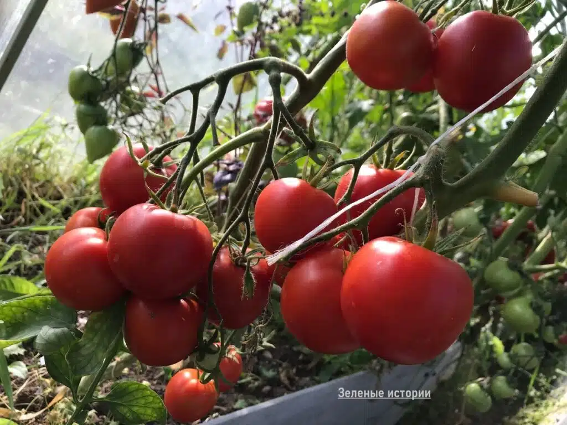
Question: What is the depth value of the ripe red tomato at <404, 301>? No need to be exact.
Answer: 312 mm

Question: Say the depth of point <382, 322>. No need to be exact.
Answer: 314 mm

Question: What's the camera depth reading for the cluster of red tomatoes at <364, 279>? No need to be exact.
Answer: 321 mm

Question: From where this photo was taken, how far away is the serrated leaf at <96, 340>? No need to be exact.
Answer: 389 mm

